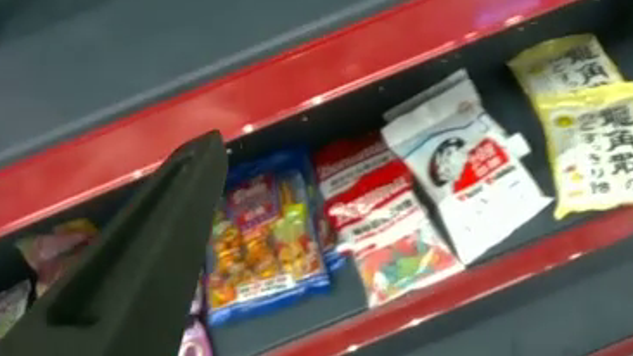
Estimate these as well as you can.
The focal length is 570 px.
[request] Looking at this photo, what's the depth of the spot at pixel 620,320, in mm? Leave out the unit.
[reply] 937
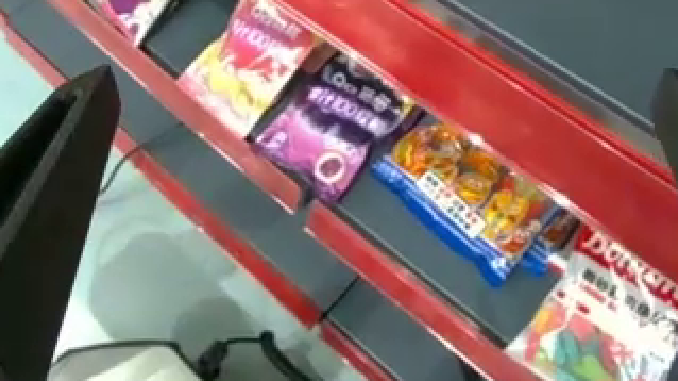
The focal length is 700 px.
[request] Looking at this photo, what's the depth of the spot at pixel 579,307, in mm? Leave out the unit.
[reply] 618
